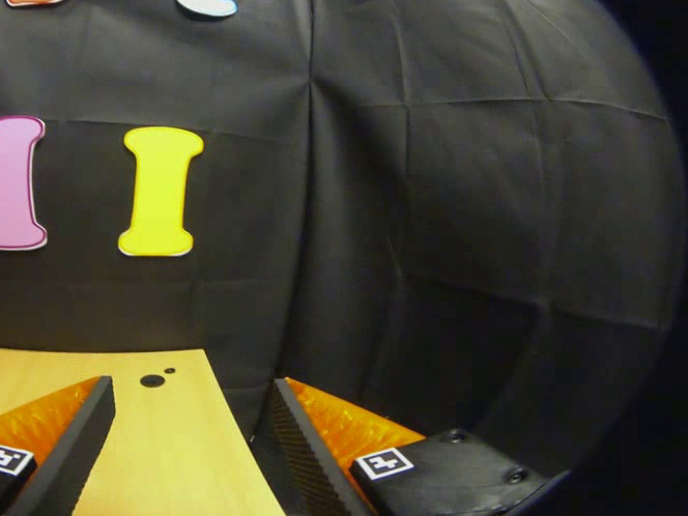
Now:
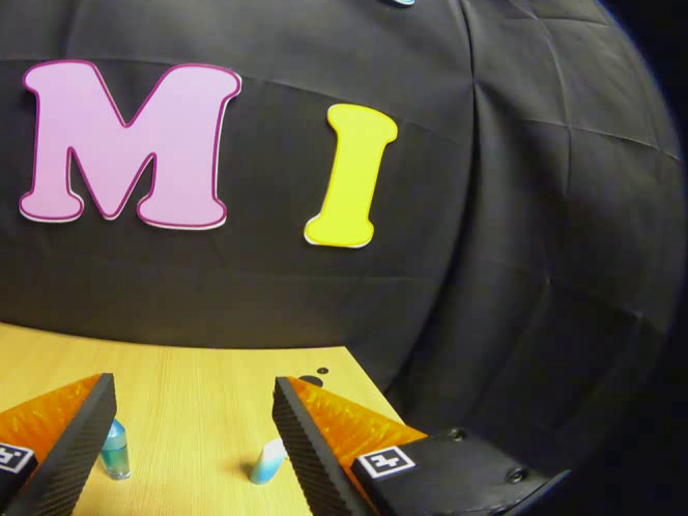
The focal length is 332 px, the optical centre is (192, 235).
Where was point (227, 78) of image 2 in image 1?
[33, 124]
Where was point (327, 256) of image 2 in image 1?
[155, 265]
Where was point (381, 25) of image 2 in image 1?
[193, 43]
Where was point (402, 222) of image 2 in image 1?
[230, 227]
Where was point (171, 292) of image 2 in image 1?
[19, 304]
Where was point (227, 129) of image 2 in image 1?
[37, 166]
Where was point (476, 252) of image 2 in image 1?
[323, 246]
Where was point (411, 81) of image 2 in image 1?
[224, 92]
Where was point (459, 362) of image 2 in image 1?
[327, 357]
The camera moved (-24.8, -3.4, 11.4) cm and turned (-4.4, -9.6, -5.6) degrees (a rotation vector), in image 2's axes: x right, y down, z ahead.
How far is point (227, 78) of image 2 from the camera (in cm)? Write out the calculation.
Match in image 1: (33, 124)
Lens distortion: too large to triangulate
Depth ≈ 49.8 cm
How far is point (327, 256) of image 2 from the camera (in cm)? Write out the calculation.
Match in image 1: (155, 265)
Lens distortion: too large to triangulate
Depth ≈ 62.0 cm
